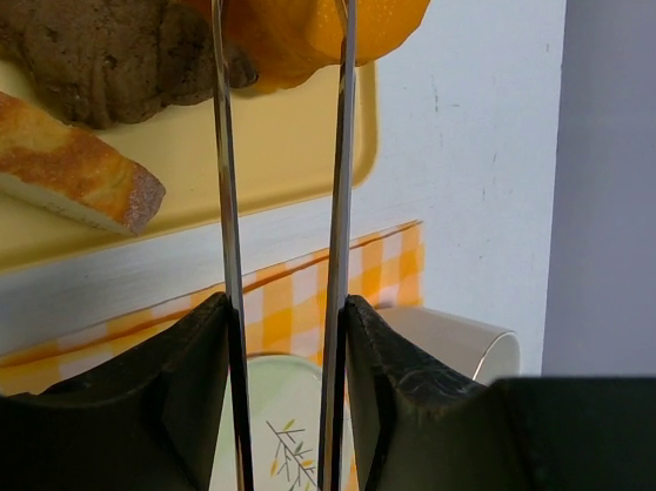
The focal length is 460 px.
depth to the crusted slice at (41,153) (inches): 5.6
more distant: the spot at pixel (583,334) or the spot at pixel (121,40): spot at pixel (583,334)
the spot at pixel (125,169)–the bread at (64,168) distance (inches): 0.9
distance the spot at pixel (61,206) to the spot at pixel (247,136) (inches): 5.4
